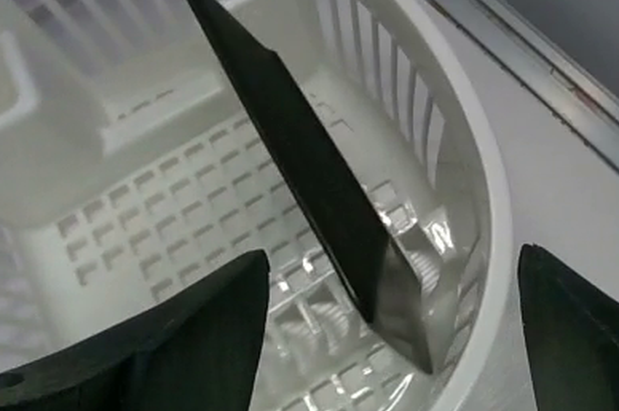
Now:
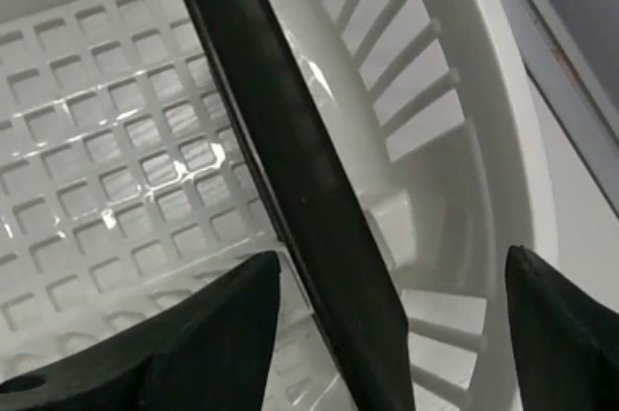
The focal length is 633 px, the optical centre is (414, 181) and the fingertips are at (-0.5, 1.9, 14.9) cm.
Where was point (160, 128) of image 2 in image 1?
[269, 203]
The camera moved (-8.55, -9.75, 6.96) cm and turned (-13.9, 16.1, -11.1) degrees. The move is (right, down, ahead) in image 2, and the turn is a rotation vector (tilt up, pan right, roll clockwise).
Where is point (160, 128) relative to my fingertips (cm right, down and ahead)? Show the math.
Same point in image 1: (269, 203)
Lens distortion: small
With the camera's turn undone = (269, 203) rotated by (13.9, -16.1, 11.1) degrees = (70, -11)
Shift in y = -11 - 128 = -139 px
Pixels from centre = -11 - 181 = -192 px
Depth = (focal length * move down - pixels from centre * move ahead) / shift = (633 * (-9.75) - (-192) * 6.96) / (-139) = (-6171.75 - (-1336.32)) / (-139) = -4835.43 / (-139) = 34.8 cm
Right of the camera = (x - centre x) * depth / focal length = (160 - 414) * 34.8 / 633 = -14.0 cm
Down from the camera = (y - centre y) * depth / focal length = (128 - 181) * 34.8 / 633 = -2.9 cm
Offset = (right, down, depth) - fingertips = (-14.0, -2.9, 34.8) - (-0.5, 1.9, 14.9) = (-13.5, -4.8, 19.9) cm
Between the fingers? no
